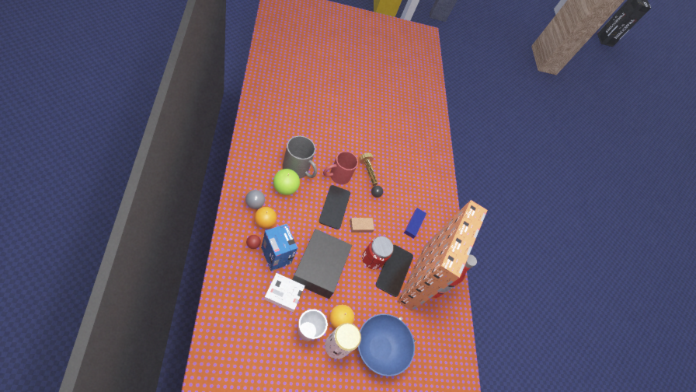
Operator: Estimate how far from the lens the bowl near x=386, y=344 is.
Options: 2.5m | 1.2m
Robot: 1.2m
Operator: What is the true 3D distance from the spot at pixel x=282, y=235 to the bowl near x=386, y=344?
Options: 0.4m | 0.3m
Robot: 0.4m
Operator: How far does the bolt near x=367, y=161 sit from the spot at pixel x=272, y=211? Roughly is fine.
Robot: 0.4m
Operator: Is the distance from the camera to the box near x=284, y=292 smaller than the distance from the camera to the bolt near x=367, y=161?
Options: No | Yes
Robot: Yes
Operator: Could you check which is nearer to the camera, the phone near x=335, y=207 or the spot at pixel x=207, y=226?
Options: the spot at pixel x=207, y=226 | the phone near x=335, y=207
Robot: the phone near x=335, y=207
